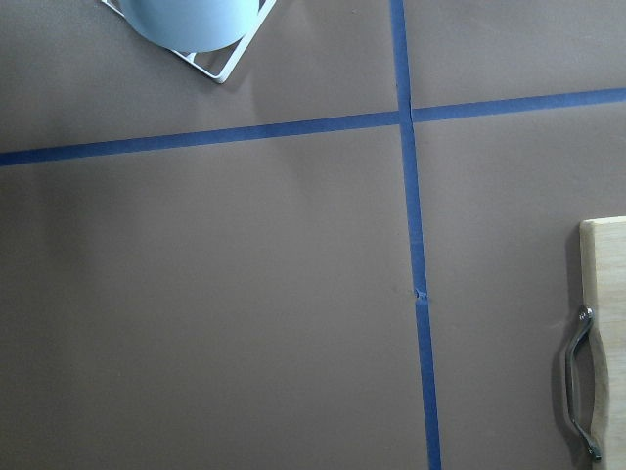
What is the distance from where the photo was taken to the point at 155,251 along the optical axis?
34.2cm

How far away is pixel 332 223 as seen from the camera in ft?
1.110

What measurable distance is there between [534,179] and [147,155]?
28.6 centimetres

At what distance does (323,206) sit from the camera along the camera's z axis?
33.8 centimetres

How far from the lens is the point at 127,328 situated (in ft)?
1.135

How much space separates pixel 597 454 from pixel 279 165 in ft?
1.034

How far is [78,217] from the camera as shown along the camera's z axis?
0.341 metres

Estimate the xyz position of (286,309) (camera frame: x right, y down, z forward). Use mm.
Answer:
(-21, 54, 343)

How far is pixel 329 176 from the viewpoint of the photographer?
336 millimetres

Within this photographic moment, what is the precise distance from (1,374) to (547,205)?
0.432m

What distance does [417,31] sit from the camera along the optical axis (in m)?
0.328

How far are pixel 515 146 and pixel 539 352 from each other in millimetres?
154

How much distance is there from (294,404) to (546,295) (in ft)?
0.674

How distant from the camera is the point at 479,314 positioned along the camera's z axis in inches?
13.38

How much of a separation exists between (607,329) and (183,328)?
309 millimetres

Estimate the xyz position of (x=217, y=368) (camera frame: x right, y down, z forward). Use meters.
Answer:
(-0.073, 0.100, 0.347)

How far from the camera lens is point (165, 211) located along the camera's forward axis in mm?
340

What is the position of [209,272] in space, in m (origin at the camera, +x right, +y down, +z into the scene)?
(-0.078, 0.026, 0.342)
